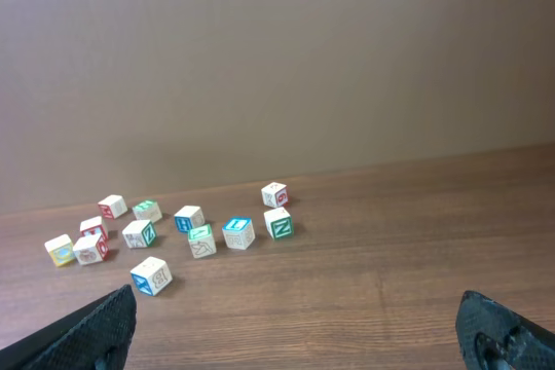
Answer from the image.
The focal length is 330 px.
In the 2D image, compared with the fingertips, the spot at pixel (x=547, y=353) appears lower.
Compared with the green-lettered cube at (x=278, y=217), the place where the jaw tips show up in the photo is lower.
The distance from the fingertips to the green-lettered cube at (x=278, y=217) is 35.7 cm.
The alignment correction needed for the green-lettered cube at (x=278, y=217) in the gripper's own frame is 2.8 cm to the left and 15.7 cm down.
